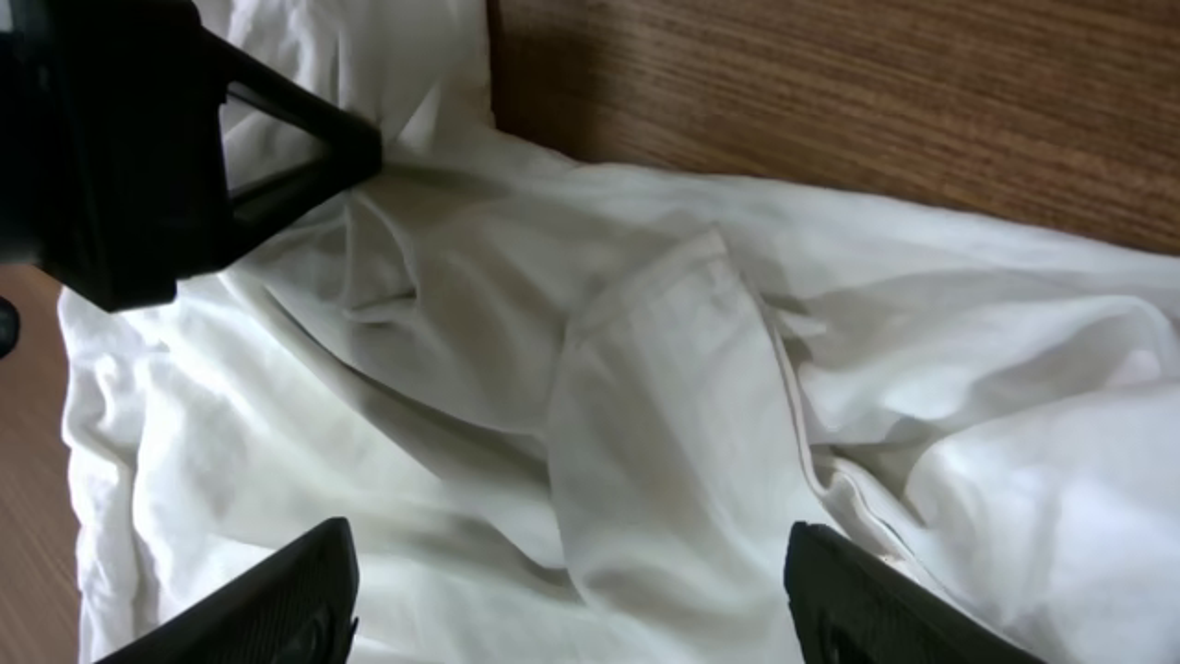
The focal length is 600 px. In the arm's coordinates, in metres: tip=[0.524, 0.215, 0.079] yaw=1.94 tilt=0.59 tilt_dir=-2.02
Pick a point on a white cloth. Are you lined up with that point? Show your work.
White cloth: at (583, 369)
Going straight down, the gripper lands at: (695, 459)
Error right in the image ~ -0.031 m
Error up in the image ~ 0.023 m
Image right, in the arm's axes = (cos(yaw), sin(yaw)) = (cos(1.94), sin(1.94)) = (-0.361, 0.933)
Image up, in the arm's axes = (-sin(yaw), cos(yaw)) = (-0.933, -0.361)
Move = error right * image right + error up * image up = -0.031 * (-0.361, 0.933) + 0.023 * (-0.933, -0.361) = (-0.010, -0.037) m
Goal = tip + move = (0.524, 0.215) + (-0.010, -0.037) = (0.514, 0.178) m
Length of the move = sqrt((-0.010)**2 + (-0.037)**2) = 0.038 m
Lined up (within 0.02 m)? 0.038 >= 0.02, so no
